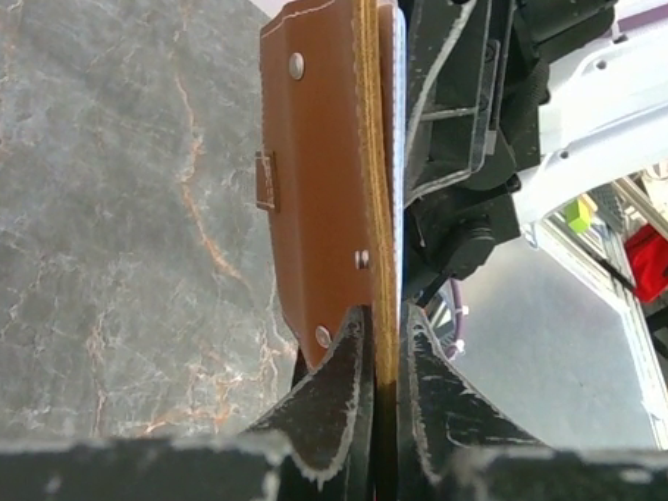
Comparing how far pixel 40,147 and pixel 87,16 are from the camera, the nearer is pixel 40,147.
In this image, the depth of pixel 485,149 is roughly 24 cm.
Comparing how far pixel 143,290 and pixel 604,428 are from the camera, the farther is pixel 604,428.
Pixel 604,428 and pixel 87,16 are 62 cm apart.
The depth of pixel 627,75 exceeds that of pixel 304,394 by 25 cm.
